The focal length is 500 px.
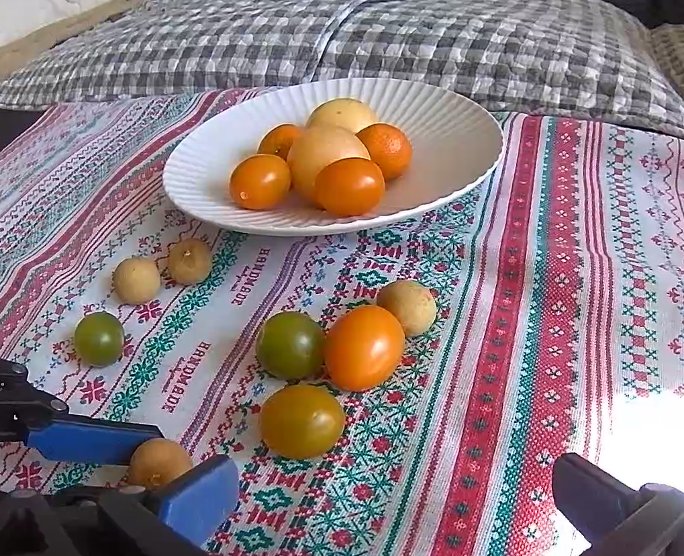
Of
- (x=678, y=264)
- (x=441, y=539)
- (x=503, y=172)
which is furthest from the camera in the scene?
(x=503, y=172)

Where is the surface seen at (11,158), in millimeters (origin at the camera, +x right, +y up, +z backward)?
(-402, 156, -498)

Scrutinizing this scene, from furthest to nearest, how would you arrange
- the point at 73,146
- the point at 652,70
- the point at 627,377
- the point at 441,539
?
the point at 73,146 → the point at 652,70 → the point at 627,377 → the point at 441,539

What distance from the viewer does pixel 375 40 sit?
45.3 cm

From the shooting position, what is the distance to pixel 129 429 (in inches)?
7.03

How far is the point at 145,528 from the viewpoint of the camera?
7.5 cm

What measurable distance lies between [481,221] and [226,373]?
168 millimetres

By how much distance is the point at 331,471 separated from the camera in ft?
0.581

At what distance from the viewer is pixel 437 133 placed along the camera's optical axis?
0.328 m

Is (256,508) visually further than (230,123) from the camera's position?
No

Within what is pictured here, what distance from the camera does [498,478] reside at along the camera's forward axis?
6.57 inches

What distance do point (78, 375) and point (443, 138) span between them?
0.862 ft

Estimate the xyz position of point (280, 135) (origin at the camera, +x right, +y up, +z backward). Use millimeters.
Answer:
(-41, 92, -312)

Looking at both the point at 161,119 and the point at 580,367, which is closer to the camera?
the point at 580,367

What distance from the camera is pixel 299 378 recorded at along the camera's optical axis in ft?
0.683

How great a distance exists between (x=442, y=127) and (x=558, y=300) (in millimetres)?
157

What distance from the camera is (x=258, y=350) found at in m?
0.211

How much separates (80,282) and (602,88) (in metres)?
0.413

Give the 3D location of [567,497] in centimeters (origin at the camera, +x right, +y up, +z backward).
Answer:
(5.6, -5.4, -10.6)

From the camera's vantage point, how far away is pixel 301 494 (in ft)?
0.560

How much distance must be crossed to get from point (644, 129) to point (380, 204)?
0.235 m

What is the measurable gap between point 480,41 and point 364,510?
0.412 metres
